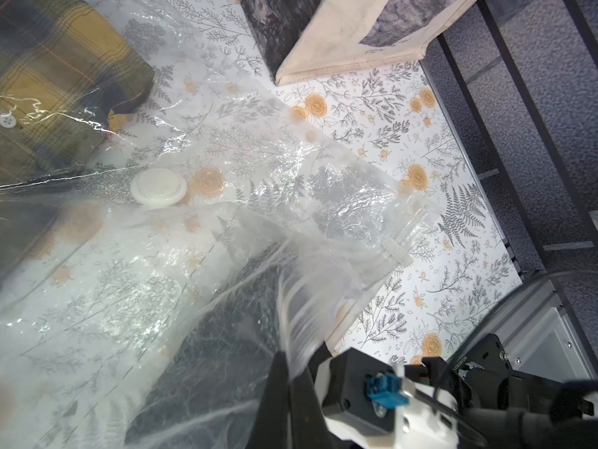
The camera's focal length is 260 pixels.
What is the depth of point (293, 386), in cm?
7.5
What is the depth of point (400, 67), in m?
0.512
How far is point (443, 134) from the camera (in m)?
0.512
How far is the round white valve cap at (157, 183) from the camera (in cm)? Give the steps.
Real size ≈ 4.6 cm
Opposite edges: (155, 168), (161, 207)
Size in the image = √((161 − 155)² + (207 − 168)²) = 39 px
Depth = focal length × real size / size in the image = 260 × 4.6 / 39 = 30.7 cm
